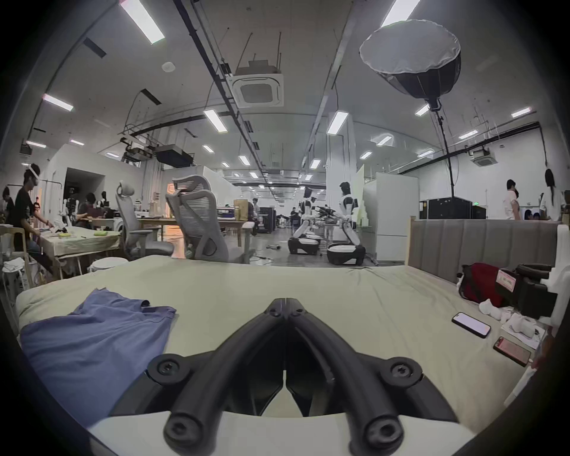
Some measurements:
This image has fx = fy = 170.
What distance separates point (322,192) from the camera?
7.44 m.

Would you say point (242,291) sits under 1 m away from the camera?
Yes.

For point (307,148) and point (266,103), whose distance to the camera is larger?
Point (307,148).

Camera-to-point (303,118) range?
5.44 m.

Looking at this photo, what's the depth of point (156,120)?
3.92 m.

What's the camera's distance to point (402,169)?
6.53 m.

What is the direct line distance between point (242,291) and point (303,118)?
6.55 m.

